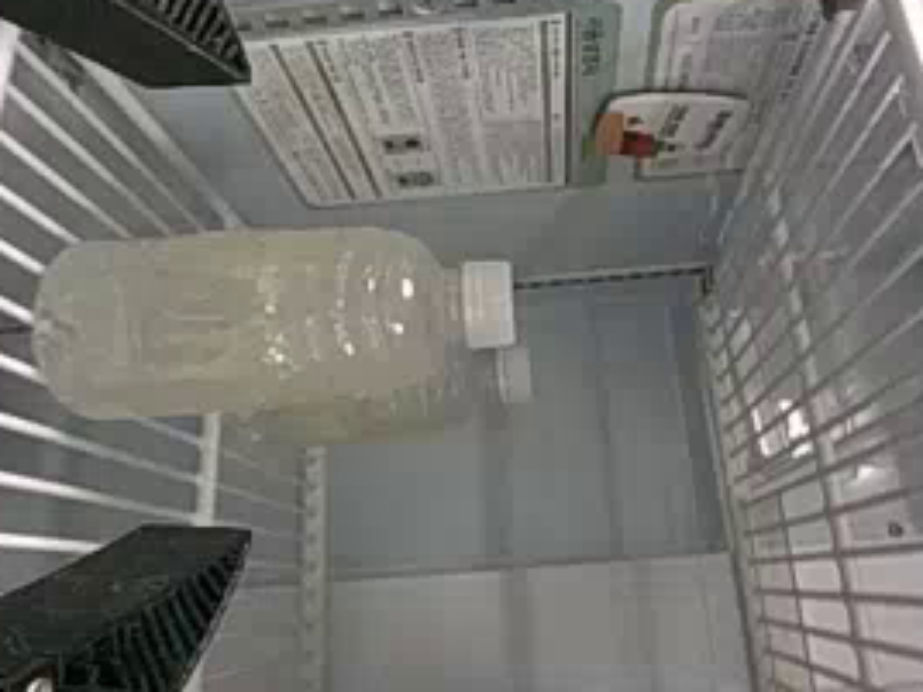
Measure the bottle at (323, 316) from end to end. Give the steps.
Real span ≈ 15.9 cm
Edges: (34, 332), (512, 307)
Apparent span = √((512 − 34)² + (332 − 307)²) = 479 px
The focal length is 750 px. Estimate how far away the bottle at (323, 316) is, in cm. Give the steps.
Depth = focal length × real span / apparent span = 750 × 15.9 / 479 = 24.9 cm
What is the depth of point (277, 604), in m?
0.422
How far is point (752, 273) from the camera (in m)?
0.412
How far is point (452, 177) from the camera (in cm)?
39.2
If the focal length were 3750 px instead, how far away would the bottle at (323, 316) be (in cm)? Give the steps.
Depth = focal length × real span / apparent span = 3750 × 15.9 / 479 = 124.5 cm
